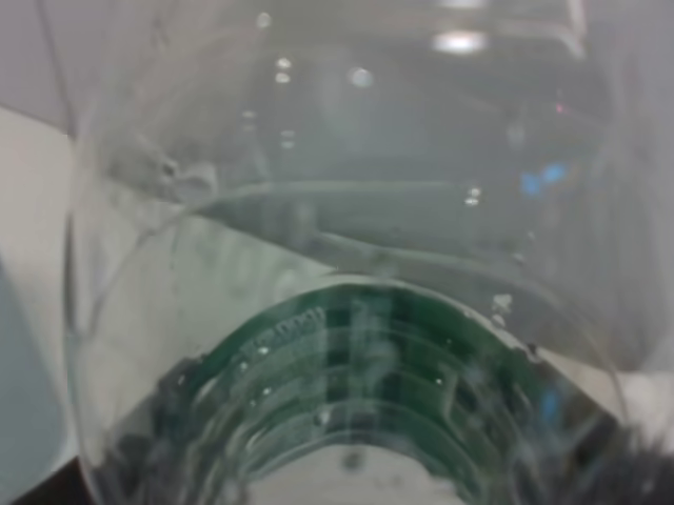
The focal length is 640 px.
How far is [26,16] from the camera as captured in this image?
1.319 feet

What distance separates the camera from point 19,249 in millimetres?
314

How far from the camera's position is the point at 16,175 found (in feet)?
1.180

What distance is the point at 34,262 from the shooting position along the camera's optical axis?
30.8 cm

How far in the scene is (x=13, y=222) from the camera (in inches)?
12.95

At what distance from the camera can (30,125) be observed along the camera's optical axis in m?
0.397

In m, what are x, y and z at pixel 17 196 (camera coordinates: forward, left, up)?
(0.345, 0.172, 0.030)

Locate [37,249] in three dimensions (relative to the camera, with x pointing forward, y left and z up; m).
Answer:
(0.316, 0.147, 0.001)

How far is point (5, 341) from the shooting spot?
26.9 centimetres

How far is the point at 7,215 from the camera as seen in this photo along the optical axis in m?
0.334

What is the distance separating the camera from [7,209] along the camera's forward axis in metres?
0.337
